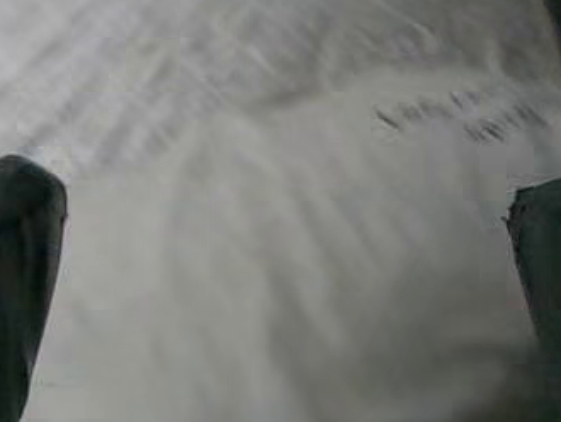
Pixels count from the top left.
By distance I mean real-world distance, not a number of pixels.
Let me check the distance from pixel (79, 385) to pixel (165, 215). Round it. 4 in
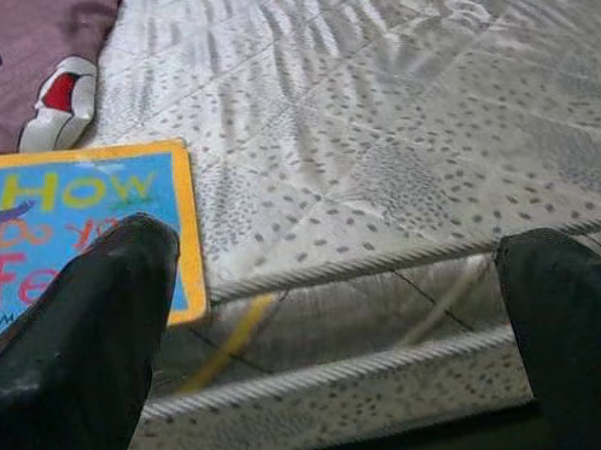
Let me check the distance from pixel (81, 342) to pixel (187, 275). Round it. 10 in
